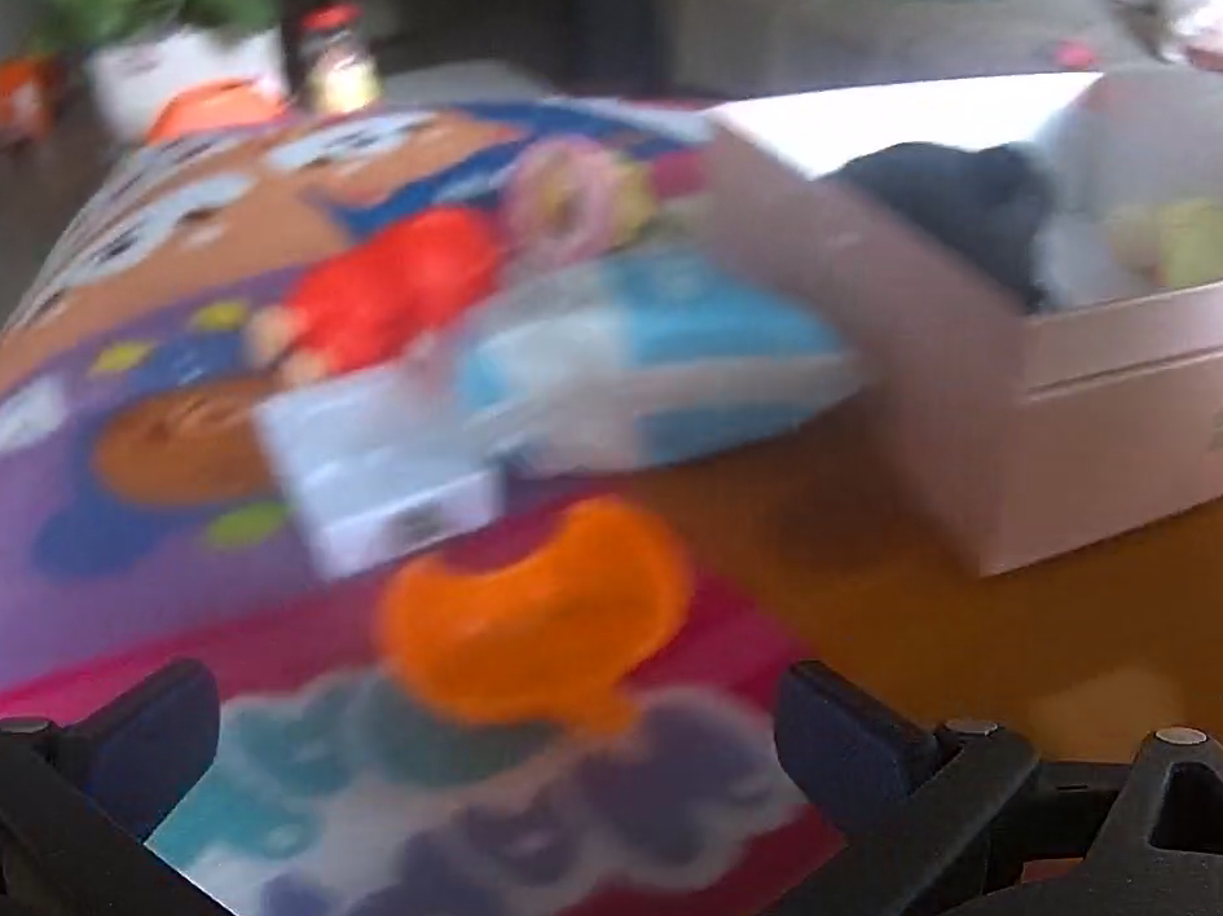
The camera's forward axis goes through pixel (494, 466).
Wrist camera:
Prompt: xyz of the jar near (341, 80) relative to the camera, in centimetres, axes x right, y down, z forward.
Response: -19.9, -48.1, 123.4

